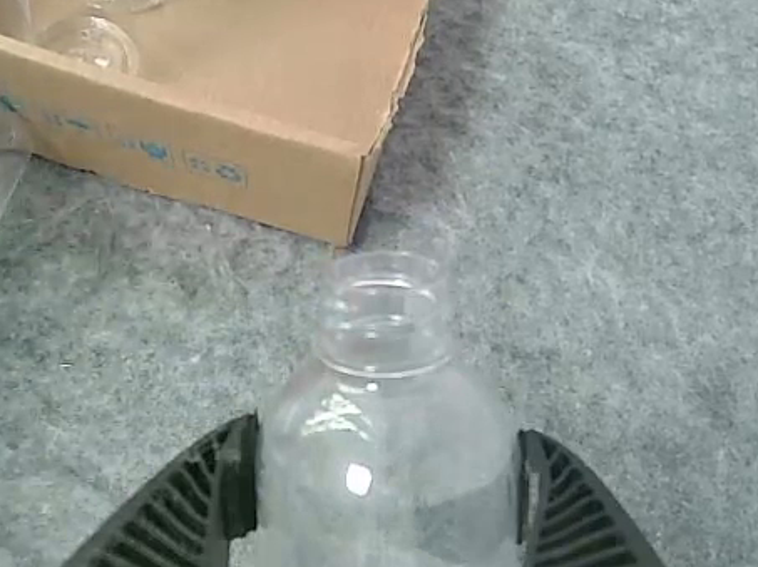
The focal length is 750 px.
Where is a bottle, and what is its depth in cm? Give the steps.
Location: (387, 561)
Edges: (258, 490), (516, 490)
Size in pixels = 516 - 258 = 258 px
Physical size ≈ 4.6 cm
Distance from the camera = focal length · physical size / size in pixels = 750 · 4.6 / 258 = 13.4 cm
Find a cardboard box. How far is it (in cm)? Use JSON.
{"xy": [246, 151], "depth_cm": 21.3}
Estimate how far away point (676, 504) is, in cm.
22.8
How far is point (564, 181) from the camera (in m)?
0.269
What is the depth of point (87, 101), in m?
0.214
